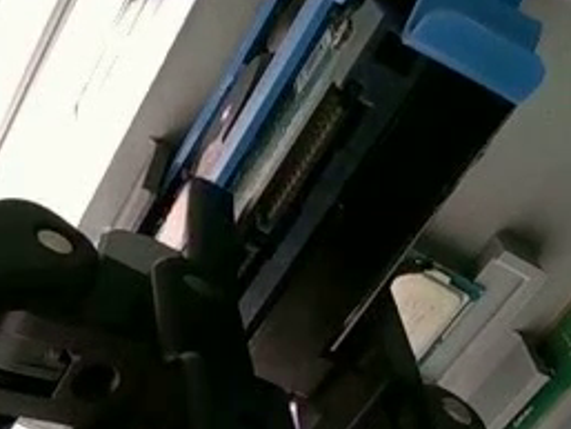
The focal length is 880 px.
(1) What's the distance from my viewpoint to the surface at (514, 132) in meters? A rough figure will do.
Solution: 0.28 m
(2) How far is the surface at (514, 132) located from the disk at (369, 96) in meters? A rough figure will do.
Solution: 0.17 m
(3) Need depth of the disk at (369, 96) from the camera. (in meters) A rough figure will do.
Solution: 0.11 m
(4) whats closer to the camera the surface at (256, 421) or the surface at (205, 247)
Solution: the surface at (256, 421)
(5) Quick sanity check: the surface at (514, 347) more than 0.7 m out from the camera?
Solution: no
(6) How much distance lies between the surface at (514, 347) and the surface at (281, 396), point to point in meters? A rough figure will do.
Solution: 0.22 m
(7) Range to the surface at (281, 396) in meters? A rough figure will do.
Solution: 0.10 m
